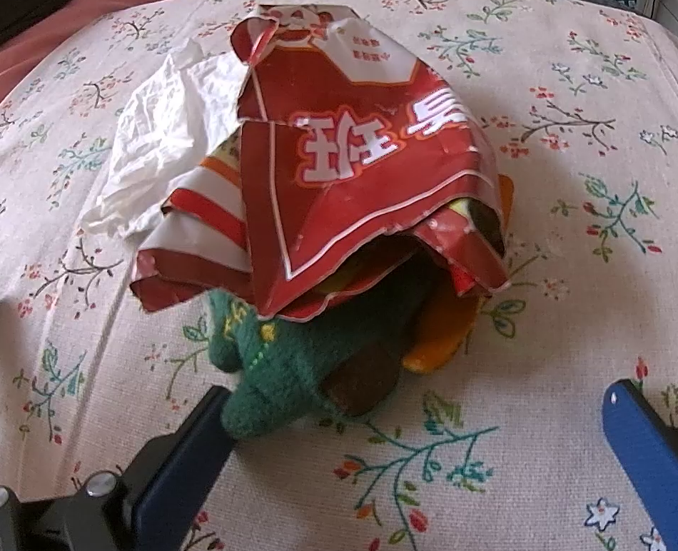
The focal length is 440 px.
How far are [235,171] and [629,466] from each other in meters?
0.120

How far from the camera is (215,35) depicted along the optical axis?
9.72 inches

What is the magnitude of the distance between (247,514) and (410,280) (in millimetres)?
75

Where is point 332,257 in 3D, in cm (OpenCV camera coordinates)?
(-0.1, -0.4, 9.2)

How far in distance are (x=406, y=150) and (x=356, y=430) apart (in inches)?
3.03

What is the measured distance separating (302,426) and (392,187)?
0.218 feet

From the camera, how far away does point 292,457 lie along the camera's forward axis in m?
0.109

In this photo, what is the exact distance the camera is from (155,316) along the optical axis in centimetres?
14.0

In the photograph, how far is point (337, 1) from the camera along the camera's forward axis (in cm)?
24.7

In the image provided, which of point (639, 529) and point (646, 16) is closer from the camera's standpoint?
point (639, 529)

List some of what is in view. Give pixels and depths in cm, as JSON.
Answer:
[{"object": "torn red snack bag", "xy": [349, 175], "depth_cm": 11.8}]

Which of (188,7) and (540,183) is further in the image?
(188,7)

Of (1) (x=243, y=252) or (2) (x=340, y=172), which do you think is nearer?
(1) (x=243, y=252)

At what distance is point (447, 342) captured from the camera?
0.338 feet

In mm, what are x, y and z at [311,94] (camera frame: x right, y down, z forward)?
(-10, -55, 126)

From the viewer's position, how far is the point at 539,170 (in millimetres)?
148

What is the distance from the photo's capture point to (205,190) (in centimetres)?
10.0

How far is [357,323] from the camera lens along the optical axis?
0.329 ft
